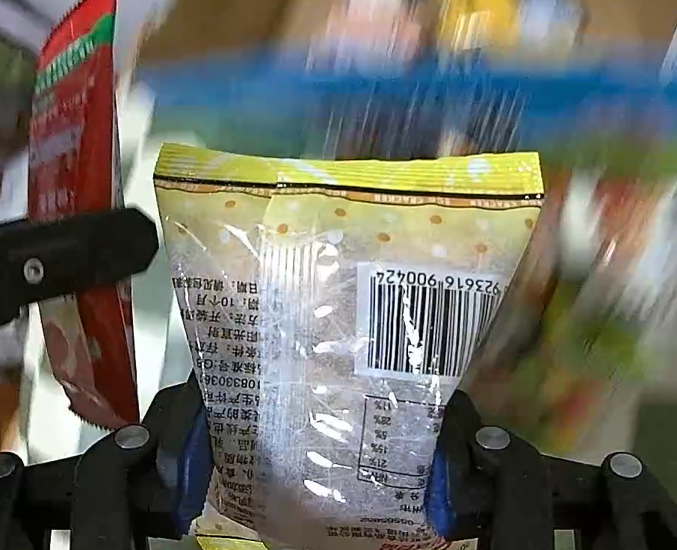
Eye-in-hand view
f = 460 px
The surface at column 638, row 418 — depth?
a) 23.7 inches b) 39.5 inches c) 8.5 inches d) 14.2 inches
c
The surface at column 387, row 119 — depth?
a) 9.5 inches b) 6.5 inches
a
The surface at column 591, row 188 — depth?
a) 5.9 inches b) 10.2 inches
b
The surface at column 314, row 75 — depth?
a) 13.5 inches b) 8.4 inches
b
